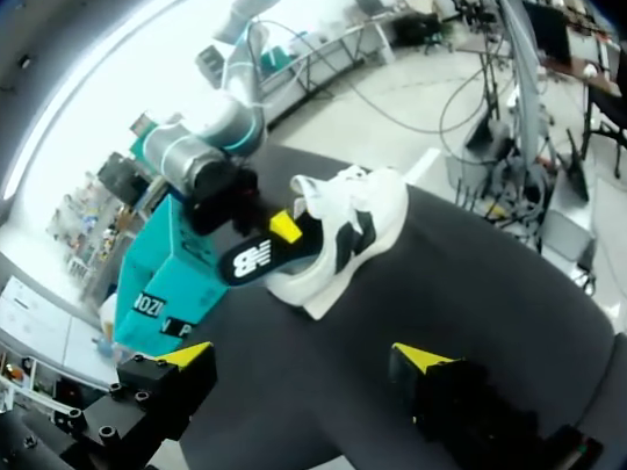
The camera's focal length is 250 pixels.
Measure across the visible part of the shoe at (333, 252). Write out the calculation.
Real size: about 24.2 cm
Opposite edges: (316, 318), (357, 168)
Size in pixels = sqrt((357 - 316)^2 + (318 - 168)^2) = 156 px
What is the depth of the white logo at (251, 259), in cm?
30.9
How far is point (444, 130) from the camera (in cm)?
143.0
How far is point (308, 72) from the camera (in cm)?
278.7
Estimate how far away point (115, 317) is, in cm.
46.8
